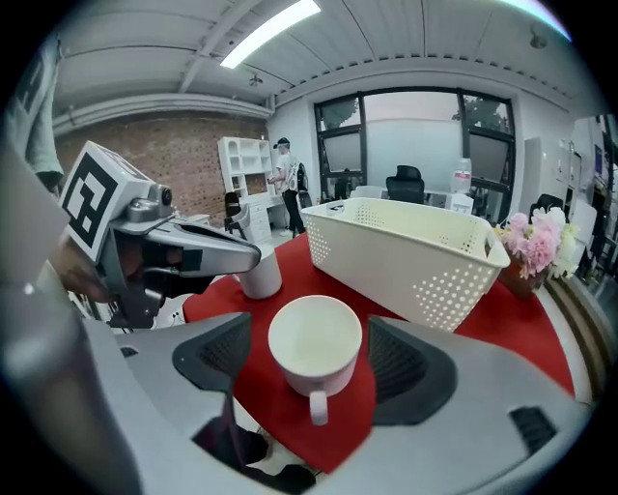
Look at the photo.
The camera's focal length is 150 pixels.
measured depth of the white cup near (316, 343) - 0.104 m
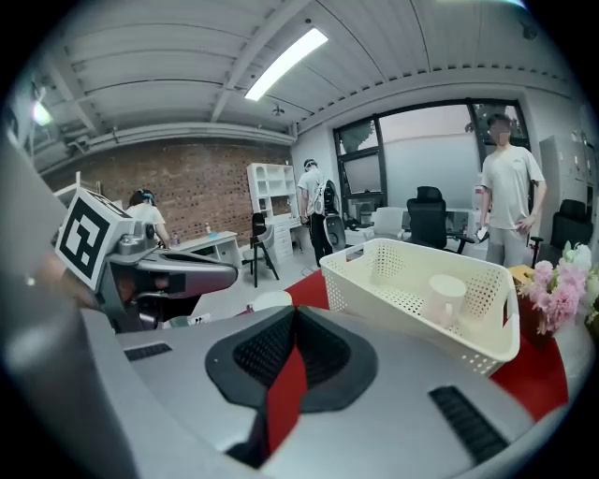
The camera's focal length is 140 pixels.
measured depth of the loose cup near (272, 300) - 0.274 m
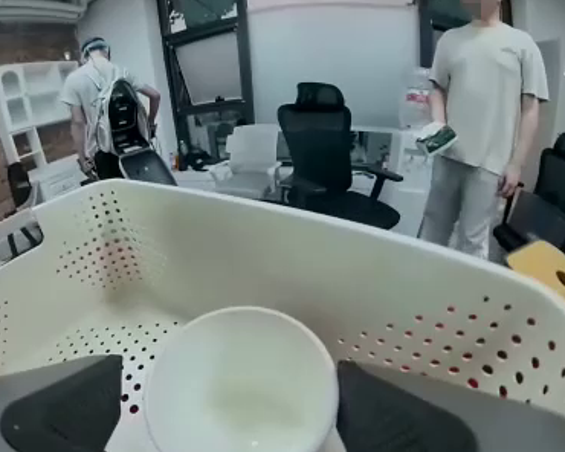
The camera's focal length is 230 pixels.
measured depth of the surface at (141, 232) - 0.193 m
